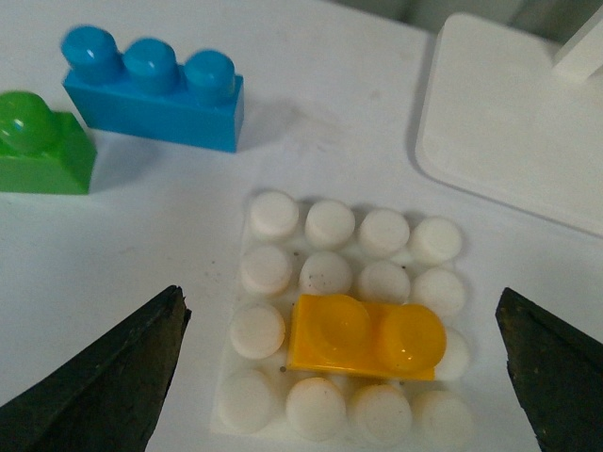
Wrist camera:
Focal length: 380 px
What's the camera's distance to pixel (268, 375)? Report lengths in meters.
0.186 m

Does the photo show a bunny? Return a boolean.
false

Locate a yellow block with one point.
(366, 335)

